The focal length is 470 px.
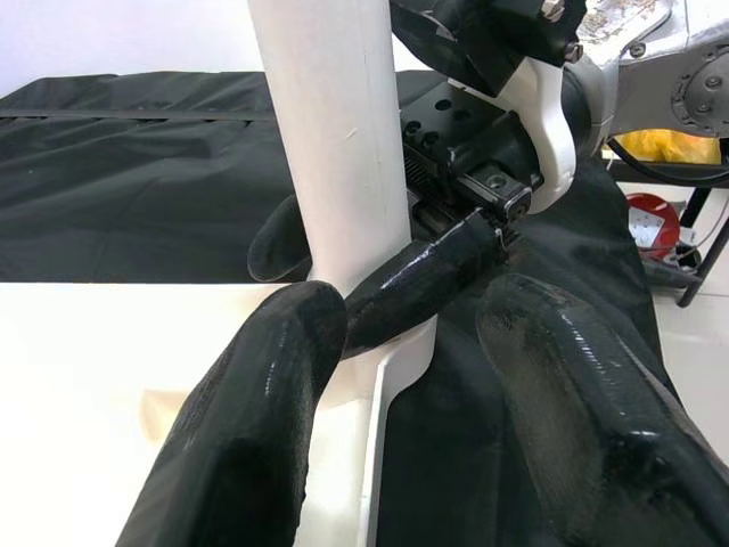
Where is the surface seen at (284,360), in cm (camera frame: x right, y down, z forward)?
(-1.2, 1.3, 6.8)

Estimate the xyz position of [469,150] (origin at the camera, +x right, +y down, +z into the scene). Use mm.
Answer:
(37, -44, 163)

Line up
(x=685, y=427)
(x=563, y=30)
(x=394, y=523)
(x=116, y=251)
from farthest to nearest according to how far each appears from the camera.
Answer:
(x=116, y=251) → (x=394, y=523) → (x=563, y=30) → (x=685, y=427)

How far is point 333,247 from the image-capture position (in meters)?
0.160

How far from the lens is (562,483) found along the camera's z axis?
67mm

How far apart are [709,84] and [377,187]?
0.156 m

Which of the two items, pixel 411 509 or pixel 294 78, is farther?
pixel 411 509

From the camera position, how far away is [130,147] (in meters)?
0.406

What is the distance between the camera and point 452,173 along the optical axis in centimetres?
16.3

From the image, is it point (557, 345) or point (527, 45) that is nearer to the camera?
point (557, 345)

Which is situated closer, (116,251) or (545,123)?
(545,123)

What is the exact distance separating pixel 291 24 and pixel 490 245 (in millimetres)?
94

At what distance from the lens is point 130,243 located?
0.307 m

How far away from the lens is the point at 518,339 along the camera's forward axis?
8.2 cm

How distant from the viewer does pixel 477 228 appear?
0.158 meters

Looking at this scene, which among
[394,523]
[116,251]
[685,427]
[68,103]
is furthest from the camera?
[68,103]

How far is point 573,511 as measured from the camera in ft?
0.215

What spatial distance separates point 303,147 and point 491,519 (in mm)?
153

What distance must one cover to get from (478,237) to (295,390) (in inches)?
4.27

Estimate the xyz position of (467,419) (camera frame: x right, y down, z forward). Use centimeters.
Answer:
(4.4, 6.4, 20.3)

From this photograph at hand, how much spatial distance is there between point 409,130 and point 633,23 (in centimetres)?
10.5

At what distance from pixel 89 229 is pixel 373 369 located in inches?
10.15

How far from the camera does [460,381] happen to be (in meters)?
0.216
